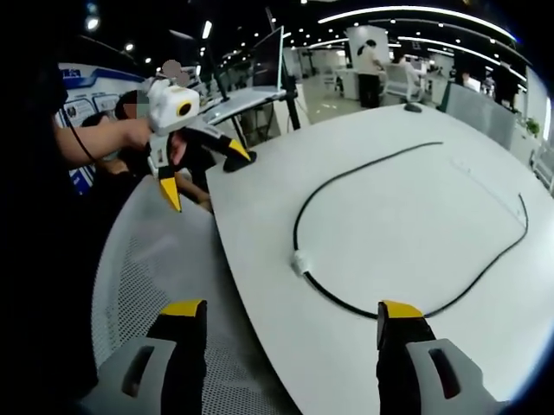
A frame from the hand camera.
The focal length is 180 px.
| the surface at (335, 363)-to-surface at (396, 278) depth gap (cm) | 5.2 |
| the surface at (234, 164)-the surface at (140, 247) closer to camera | surface at (140, 247) |
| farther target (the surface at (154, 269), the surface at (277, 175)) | surface at (277, 175) |
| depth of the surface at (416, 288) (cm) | 18.2 |
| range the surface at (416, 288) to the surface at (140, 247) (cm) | 37.6 |
